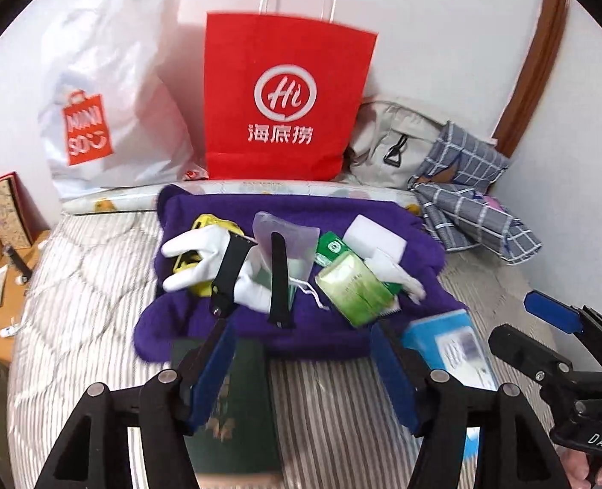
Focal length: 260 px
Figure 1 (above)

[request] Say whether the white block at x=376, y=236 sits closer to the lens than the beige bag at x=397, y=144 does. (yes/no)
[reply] yes
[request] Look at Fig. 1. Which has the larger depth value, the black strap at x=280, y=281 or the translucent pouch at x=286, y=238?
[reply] It would be the translucent pouch.
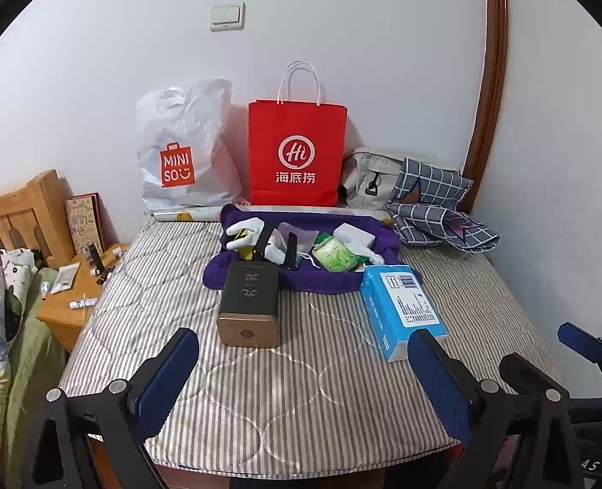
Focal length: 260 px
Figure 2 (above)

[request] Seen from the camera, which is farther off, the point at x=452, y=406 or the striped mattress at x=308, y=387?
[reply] I think the striped mattress at x=308, y=387.
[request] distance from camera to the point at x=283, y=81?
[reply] Around 59.6 cm.
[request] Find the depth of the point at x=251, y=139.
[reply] Roughly 57.4 cm from the viewpoint.
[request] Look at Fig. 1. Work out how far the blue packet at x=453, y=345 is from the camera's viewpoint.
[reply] Close to 22.2 cm.
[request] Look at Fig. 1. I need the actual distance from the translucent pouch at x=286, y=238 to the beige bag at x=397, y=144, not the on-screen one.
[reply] ~26.3 cm
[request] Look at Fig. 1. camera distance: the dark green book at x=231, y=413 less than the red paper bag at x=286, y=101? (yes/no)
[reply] yes
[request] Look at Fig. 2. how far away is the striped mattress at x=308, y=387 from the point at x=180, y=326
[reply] 21.5 cm
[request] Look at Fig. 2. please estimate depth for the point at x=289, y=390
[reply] 30.1 cm, roughly.
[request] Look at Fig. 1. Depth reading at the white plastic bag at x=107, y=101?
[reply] I'd estimate 22.0 cm.
